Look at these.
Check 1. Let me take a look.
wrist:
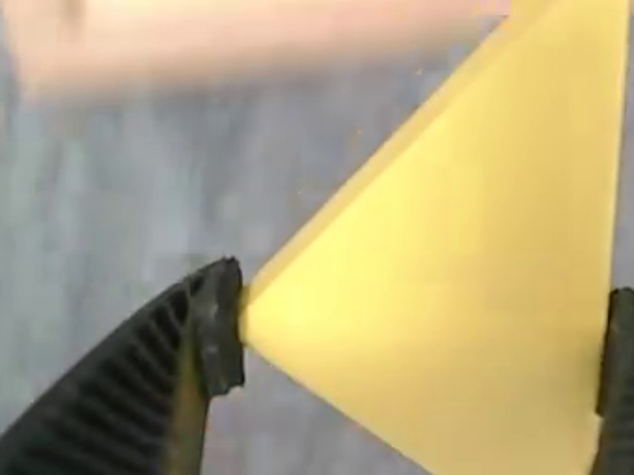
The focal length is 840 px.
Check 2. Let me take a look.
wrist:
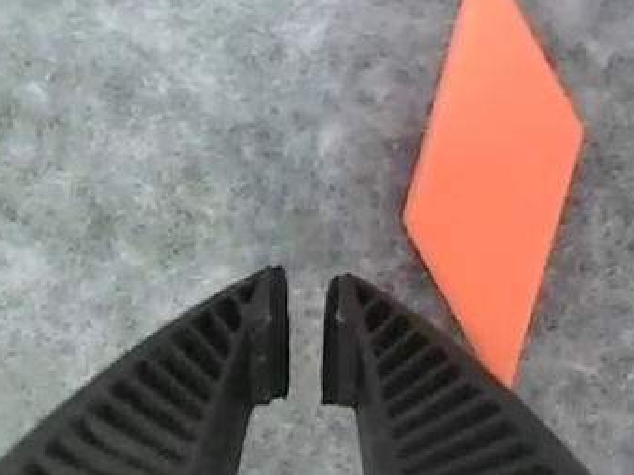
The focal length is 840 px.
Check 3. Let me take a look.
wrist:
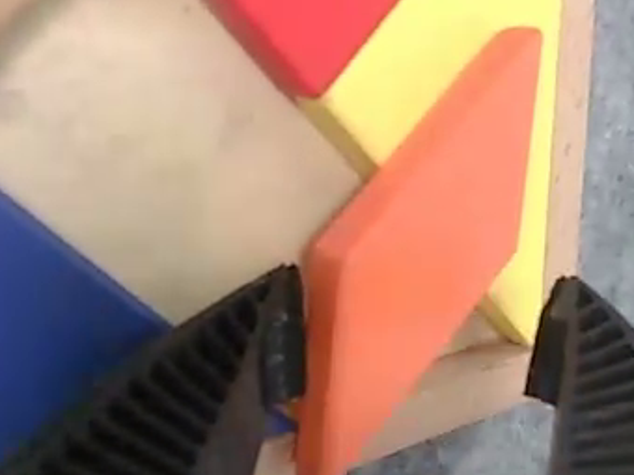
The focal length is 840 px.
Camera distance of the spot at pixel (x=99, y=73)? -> About 10.4 centimeters.
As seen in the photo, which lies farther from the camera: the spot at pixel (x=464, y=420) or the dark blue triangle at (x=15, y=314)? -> The spot at pixel (x=464, y=420).
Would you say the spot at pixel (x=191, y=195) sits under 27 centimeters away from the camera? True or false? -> True.
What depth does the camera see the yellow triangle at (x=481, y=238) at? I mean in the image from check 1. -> About 11.3 centimeters.
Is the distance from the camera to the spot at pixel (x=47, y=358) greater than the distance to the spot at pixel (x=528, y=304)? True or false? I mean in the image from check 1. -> True.
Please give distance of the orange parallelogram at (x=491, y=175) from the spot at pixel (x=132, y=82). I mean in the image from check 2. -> About 6.4 centimeters.
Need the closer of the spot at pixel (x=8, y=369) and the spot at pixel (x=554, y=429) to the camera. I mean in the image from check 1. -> The spot at pixel (x=554, y=429).
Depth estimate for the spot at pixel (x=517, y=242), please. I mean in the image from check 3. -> About 14.7 centimeters.
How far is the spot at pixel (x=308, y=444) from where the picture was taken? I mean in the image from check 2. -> About 15.5 centimeters.
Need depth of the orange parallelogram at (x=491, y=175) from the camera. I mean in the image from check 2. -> About 14.2 centimeters.
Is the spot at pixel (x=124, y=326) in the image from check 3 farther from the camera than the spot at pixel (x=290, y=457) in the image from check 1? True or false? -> False.
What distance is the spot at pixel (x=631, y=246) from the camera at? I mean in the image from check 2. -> About 15.4 centimeters.
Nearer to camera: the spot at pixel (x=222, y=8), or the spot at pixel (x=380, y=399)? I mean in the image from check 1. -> The spot at pixel (x=380, y=399).
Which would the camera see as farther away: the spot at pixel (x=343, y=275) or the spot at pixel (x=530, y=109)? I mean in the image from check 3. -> The spot at pixel (x=530, y=109).
